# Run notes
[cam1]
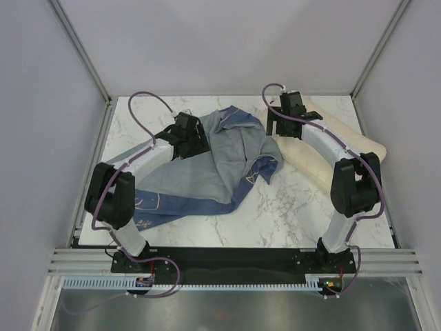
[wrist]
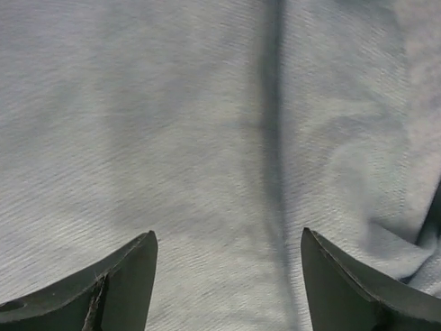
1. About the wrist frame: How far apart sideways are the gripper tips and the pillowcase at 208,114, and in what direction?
1.2 cm left
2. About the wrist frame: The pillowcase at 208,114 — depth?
About 21.7 cm
